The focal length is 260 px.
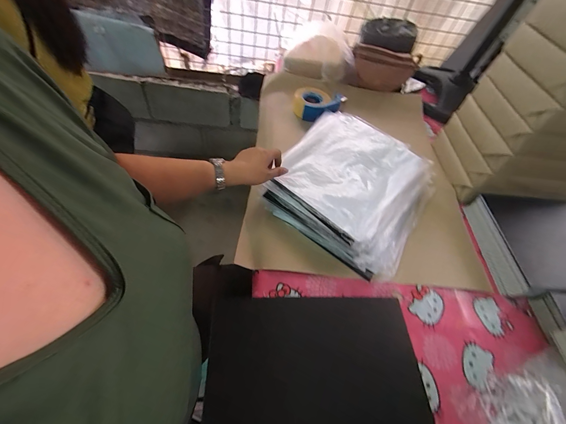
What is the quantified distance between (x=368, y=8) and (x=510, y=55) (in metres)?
0.622

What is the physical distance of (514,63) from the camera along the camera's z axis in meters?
0.618

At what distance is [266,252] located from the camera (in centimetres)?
58.7

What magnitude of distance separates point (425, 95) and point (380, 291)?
89.3 centimetres

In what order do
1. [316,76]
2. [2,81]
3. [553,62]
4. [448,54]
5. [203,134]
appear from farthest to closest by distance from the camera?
[203,134]
[448,54]
[316,76]
[553,62]
[2,81]

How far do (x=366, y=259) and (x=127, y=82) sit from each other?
4.229 feet

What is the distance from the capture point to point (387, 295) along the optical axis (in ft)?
1.822

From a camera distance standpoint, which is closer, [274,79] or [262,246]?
[262,246]

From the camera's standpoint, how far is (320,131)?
2.417ft

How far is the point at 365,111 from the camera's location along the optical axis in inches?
38.17

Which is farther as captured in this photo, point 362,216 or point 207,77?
point 207,77

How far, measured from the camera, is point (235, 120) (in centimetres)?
136.1

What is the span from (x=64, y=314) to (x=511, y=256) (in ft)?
2.662

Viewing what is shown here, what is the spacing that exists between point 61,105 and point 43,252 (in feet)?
0.479

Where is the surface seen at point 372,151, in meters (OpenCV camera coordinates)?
(0.253, -0.171, 0.720)

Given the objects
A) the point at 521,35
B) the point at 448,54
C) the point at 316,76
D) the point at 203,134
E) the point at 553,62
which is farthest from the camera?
the point at 203,134

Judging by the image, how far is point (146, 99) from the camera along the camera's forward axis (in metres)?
1.231

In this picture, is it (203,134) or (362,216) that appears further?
(203,134)

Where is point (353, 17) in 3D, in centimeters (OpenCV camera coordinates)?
(27.7, -77.0, 101.1)

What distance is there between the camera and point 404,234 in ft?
2.058

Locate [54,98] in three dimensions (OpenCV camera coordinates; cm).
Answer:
(-20.5, -10.2, 22.9)

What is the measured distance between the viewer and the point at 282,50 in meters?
1.102

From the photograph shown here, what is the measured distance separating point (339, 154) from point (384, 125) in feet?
1.290
